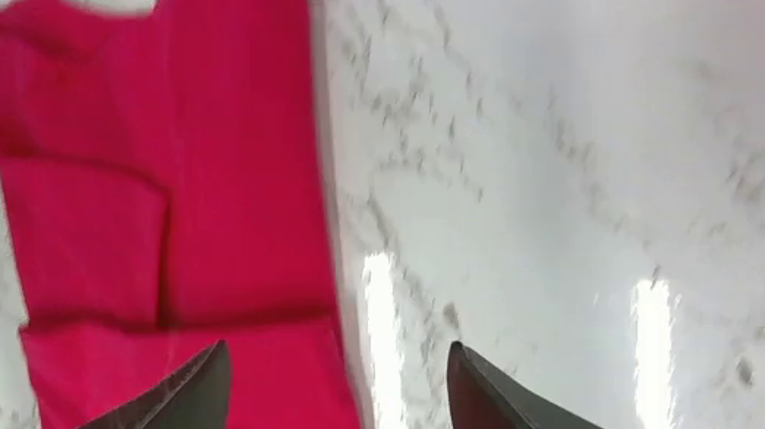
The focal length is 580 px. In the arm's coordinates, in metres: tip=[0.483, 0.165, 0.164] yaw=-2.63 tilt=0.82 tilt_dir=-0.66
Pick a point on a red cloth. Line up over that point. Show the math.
Red cloth: pixel (147, 139)
Going straight down, the gripper lands at: (452, 286)
Error right in the picture ≈ -0.170 m
Error up in the picture ≈ 0.078 m
Picture right, in the arm's axes = (cos(yaw), sin(yaw)) = (cos(-2.63), sin(-2.63)) = (-0.872, -0.490)
Picture up, in the arm's axes = (-sin(yaw), cos(yaw)) = (0.490, -0.872)
Move = error right · picture right + error up · picture up = -0.170 · (-0.872, -0.490) + 0.078 · (0.490, -0.872) = (0.186, 0.015) m
Target = tip + move = (0.483, 0.165) + (0.186, 0.015) = (0.669, 0.180) m
Distance to move = √(0.186² + 0.015²) = 0.187 m
Lined up before moving (within 0.02 m)? 0.187 ≥ 0.02, so no
